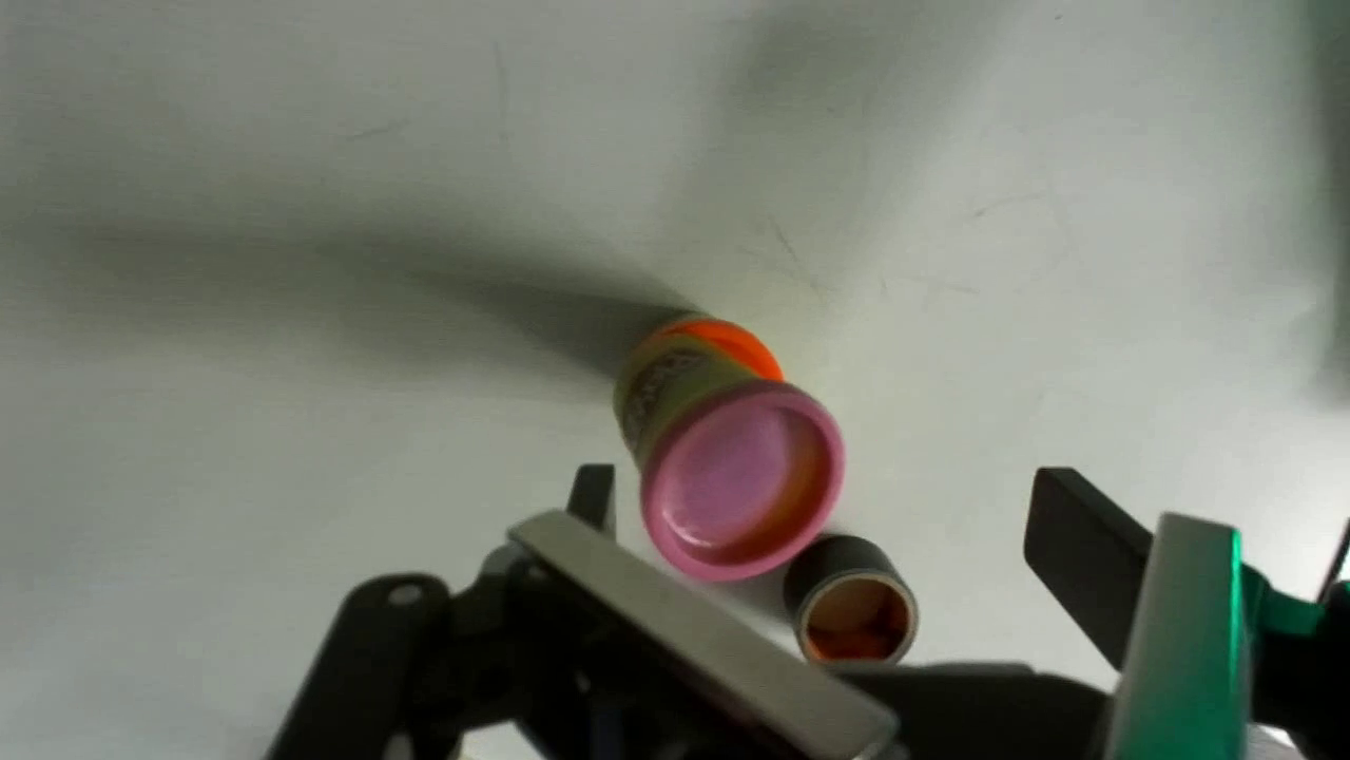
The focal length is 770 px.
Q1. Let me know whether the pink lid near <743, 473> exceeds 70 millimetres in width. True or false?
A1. false

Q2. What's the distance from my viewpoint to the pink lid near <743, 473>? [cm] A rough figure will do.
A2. about 19 centimetres

